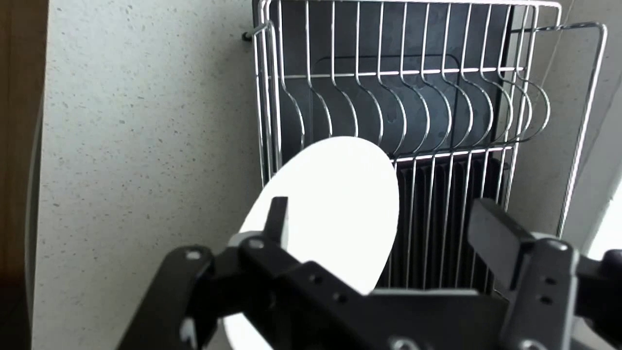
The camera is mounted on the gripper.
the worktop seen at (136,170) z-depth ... 41 cm
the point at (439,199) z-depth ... 47 cm
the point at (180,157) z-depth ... 42 cm
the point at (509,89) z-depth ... 46 cm
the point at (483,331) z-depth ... 8 cm
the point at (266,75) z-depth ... 34 cm
